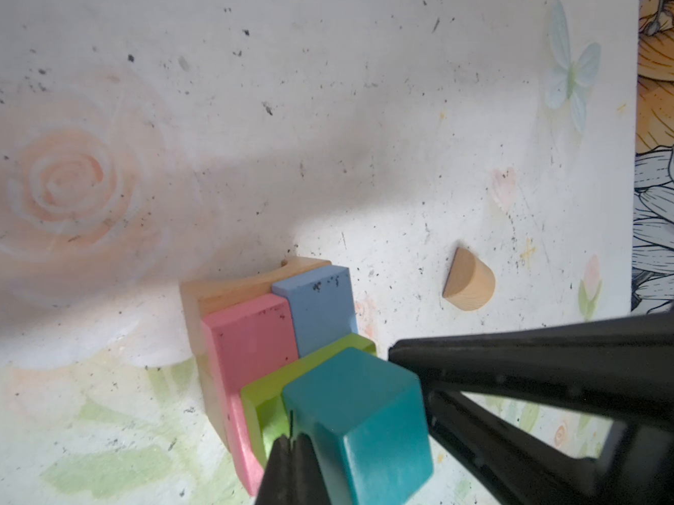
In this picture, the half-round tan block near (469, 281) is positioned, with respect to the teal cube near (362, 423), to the right.
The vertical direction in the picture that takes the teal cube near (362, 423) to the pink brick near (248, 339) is up.
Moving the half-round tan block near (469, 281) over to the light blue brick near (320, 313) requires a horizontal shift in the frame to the left.
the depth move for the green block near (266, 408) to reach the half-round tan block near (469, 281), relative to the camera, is farther
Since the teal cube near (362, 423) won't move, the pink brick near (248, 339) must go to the right in the image to meet it.
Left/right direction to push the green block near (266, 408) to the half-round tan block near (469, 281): right.
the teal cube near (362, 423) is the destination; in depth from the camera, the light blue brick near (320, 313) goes closer
